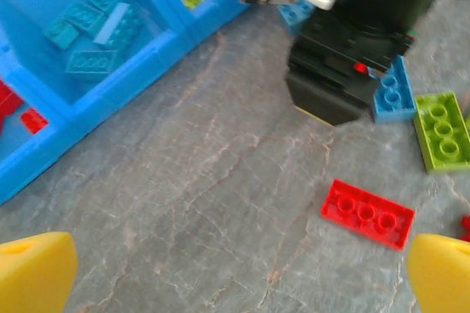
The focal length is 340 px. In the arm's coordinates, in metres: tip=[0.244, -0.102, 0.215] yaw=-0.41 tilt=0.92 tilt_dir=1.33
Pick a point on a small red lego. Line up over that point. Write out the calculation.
Small red lego: pixel (370, 215)
Where the gripper would land: (299, 272)
Offset right in the image ≈ 0.060 m
Offset up in the image ≈ 0.040 m
Image right, in the arm's axes = (cos(yaw), sin(yaw)) = (cos(-0.41), sin(-0.41)) = (0.917, -0.399)
Image up, in the arm's axes = (-sin(yaw), cos(yaw)) = (0.399, 0.917)
Move = offset right × image right + offset up × image up = 0.060 × (0.917, -0.399) + 0.040 × (0.399, 0.917) = (0.071, 0.013) m
Target = tip + move = (0.244, -0.102) + (0.071, 0.013) = (0.315, -0.089) m
Length of the move = √(0.071² + 0.013²) = 0.072 m
Lined up before the move (within 0.02 m)? 0.072 ≥ 0.02, so no
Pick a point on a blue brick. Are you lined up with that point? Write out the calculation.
Blue brick: pixel (394, 104)
Where the gripper would land: (299, 272)
Offset right in the image ≈ 0.096 m
Offset up in the image ≈ 0.130 m
Image right, in the arm's axes = (cos(yaw), sin(yaw)) = (cos(-0.41), sin(-0.41)) = (0.917, -0.399)
Image up, in the arm's axes = (-sin(yaw), cos(yaw)) = (0.399, 0.917)
Move = offset right × image right + offset up × image up = 0.096 × (0.917, -0.399) + 0.130 × (0.399, 0.917) = (0.140, 0.081) m
Target = tip + move = (0.244, -0.102) + (0.140, 0.081) = (0.384, -0.021) m
Length of the move = √(0.140² + 0.081²) = 0.162 m
Lined up (within 0.02 m)? 0.162 ≥ 0.02, so no
